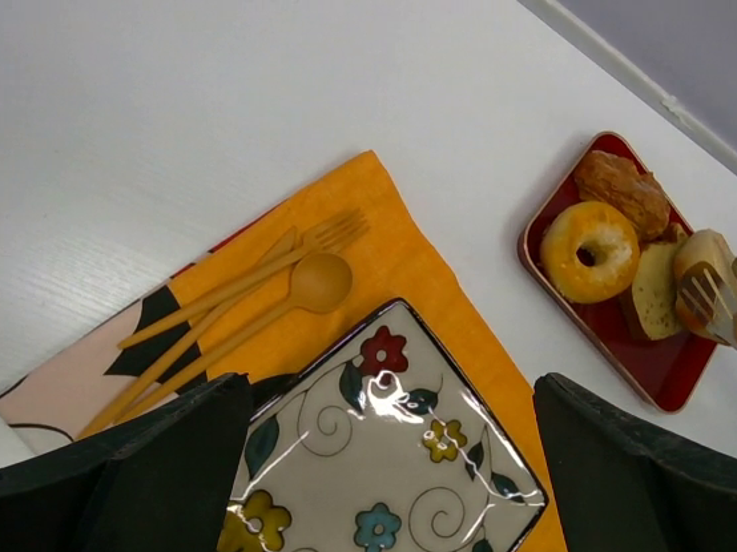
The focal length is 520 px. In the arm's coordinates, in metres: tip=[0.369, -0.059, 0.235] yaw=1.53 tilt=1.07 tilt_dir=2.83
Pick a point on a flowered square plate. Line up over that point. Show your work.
Flowered square plate: at (382, 492)
Where the gripper would land: (266, 387)
Error right in the image ~ 0.082 m
Error up in the image ~ -0.076 m
Image right, in the arm's axes = (cos(yaw), sin(yaw)) = (cos(1.53), sin(1.53)) = (0.041, 0.999)
Image up, in the arm's axes = (-sin(yaw), cos(yaw)) = (-0.999, 0.041)
Move = error right * image right + error up * image up = 0.082 * (0.041, 0.999) + (-0.076) * (-0.999, 0.041) = (0.079, 0.079) m
New position = tip + move = (0.369, -0.059) + (0.079, 0.079) = (0.448, 0.020) m
Distance to move = sqrt(0.079**2 + 0.079**2) = 0.112 m
Lined up already (within 0.02 m)? 0.112 >= 0.02, so no
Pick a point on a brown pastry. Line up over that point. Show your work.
Brown pastry: at (624, 193)
Where the gripper would land: (266, 387)
Error right in the image ~ 0.298 m
Error up in the image ~ 0.165 m
Image right, in the arm's axes = (cos(yaw), sin(yaw)) = (cos(1.53), sin(1.53)) = (0.041, 0.999)
Image up, in the arm's axes = (-sin(yaw), cos(yaw)) = (-0.999, 0.041)
Move = error right * image right + error up * image up = 0.298 * (0.041, 0.999) + 0.165 * (-0.999, 0.041) = (-0.153, 0.304) m
New position = tip + move = (0.369, -0.059) + (-0.153, 0.304) = (0.216, 0.245) m
Distance to move = sqrt((-0.153)**2 + 0.304**2) = 0.340 m
Lined up already (within 0.02 m)? 0.340 >= 0.02, so no
